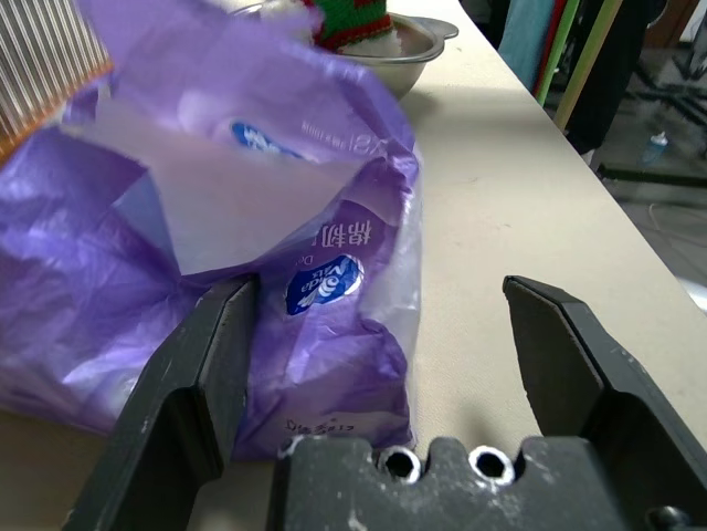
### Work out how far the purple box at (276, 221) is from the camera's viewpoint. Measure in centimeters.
roughly 10.8 cm

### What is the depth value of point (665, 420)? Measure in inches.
roughly 2.5 in

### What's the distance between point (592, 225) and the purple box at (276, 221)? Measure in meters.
roughly 0.160 m

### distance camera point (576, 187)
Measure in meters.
roughly 0.226 m

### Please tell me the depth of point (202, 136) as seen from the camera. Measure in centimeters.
roughly 10.8 cm

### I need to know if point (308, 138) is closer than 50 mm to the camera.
no

